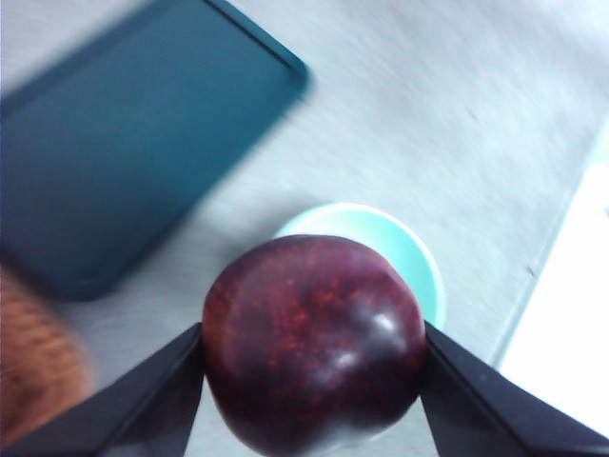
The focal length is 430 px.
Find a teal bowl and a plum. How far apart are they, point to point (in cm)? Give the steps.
Teal bowl: at (423, 262), depth ~ 29.7 cm
Plum: at (314, 347), depth ~ 9.8 cm
Gap in the image plane ~ 7.6 cm
Depth gap = 29.7 - 9.8 = 19.9 cm
Total distance = sqrt(gap in the image plane**2 + depth gap**2) = sqrt(7.6**2 + 19.9**2) = 21.3 cm
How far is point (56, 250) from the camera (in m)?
0.289
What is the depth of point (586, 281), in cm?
38.9
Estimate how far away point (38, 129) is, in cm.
31.5
